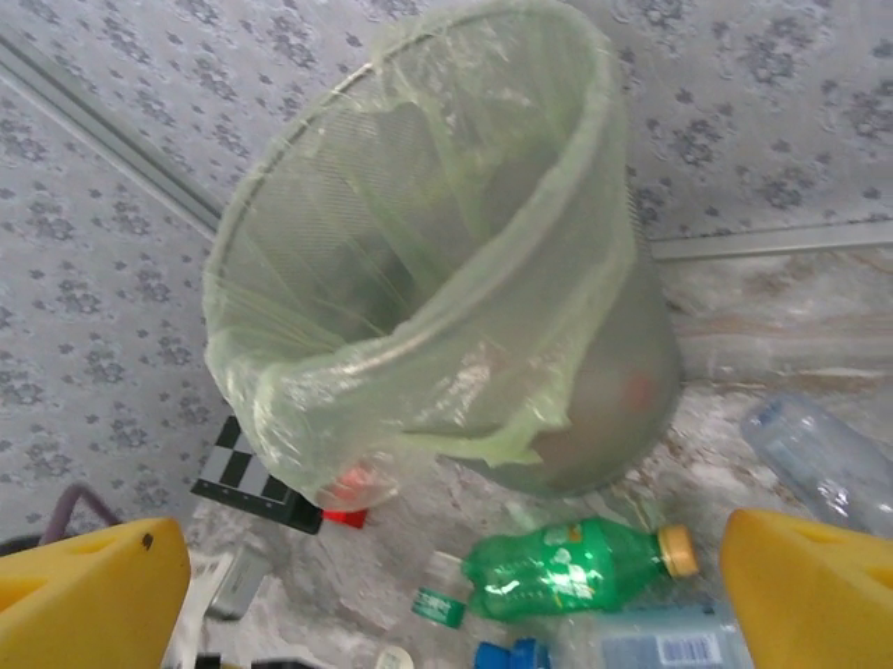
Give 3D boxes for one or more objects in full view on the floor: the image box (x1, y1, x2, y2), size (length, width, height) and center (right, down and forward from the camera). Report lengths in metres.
- green plastic bottle: [462, 517, 698, 622], [0.156, 0.053, 0.060], [0.094, 0.167, 0.381] m

